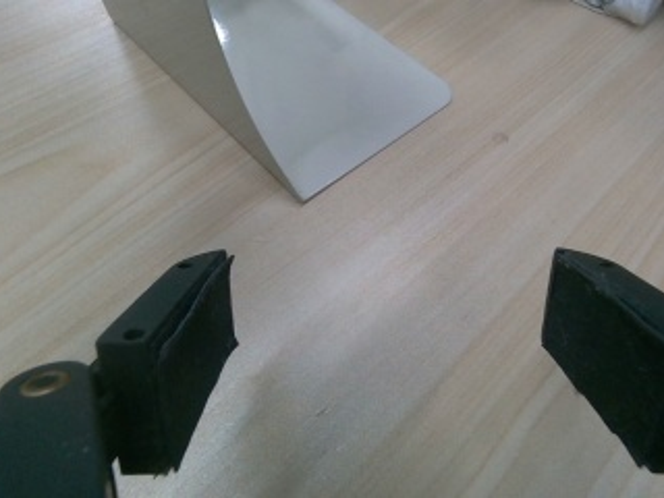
Prompt: What's the depth to the spot at pixel (575,297), in inches? Reply in plain English.
Response: The spot at pixel (575,297) sits 3 inches from the camera.

Prompt: What's the depth to the spot at pixel (627,409), in inches? Reply in plain English.
Response: The spot at pixel (627,409) sits 3 inches from the camera.

Prompt: What's the depth to the spot at pixel (360,362), in inches? Reply in plain English.
Response: The spot at pixel (360,362) sits 5 inches from the camera.

Prompt: What's the depth to the spot at pixel (606,447), in inches? Reply in plain English.
Response: The spot at pixel (606,447) sits 5 inches from the camera.

Prompt: What's the depth to the spot at pixel (376,312), in inches? Reply in plain English.
Response: The spot at pixel (376,312) sits 5 inches from the camera.

Prompt: What's the depth to the spot at pixel (378,432), in inches? Reply in plain English.
Response: The spot at pixel (378,432) sits 5 inches from the camera.

Prompt: 10 inches: is the spot at pixel (113,279) farther than that from the camera?
Response: no

